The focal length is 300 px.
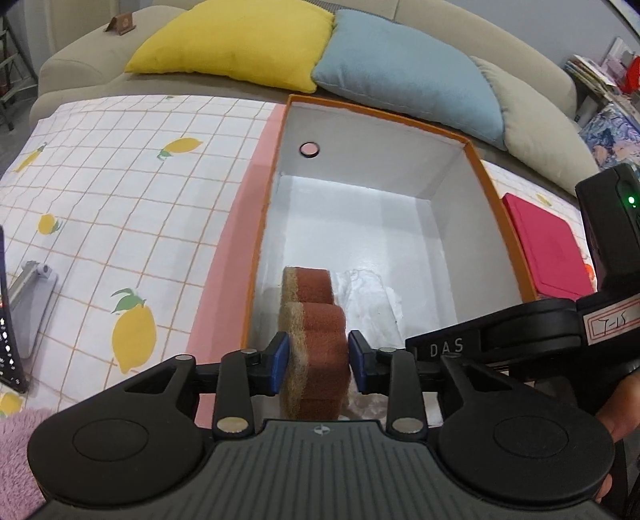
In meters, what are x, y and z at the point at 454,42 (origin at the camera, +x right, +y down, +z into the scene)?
(0.508, -0.858, 0.804)

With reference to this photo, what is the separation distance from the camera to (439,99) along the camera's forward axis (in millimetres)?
460

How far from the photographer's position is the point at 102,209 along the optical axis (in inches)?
10.94

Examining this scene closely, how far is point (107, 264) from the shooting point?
247 millimetres

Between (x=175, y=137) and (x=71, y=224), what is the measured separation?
0.190 m

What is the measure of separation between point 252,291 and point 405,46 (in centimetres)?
62.7

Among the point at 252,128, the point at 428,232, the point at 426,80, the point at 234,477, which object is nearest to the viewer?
the point at 234,477

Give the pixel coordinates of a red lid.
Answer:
(548, 248)

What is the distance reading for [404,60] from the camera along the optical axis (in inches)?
18.02

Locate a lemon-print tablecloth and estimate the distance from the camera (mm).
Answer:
[120,208], 284 mm

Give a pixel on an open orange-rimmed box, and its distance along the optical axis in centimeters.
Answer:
(492,192), 25.0 centimeters

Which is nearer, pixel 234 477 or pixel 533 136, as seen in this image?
pixel 234 477

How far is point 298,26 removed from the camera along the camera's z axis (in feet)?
1.497

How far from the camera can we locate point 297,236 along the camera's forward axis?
0.309m

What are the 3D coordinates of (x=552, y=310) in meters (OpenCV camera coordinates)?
(0.088, 0.016, 0.087)

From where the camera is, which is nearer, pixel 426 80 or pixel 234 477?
pixel 234 477

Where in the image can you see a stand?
[28,304]

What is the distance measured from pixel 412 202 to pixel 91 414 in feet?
1.271

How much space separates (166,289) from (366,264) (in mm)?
202

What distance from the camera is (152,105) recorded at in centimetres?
39.6

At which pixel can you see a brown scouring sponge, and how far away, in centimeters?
[314, 320], 15.0 centimeters

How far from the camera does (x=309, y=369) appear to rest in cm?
13.0
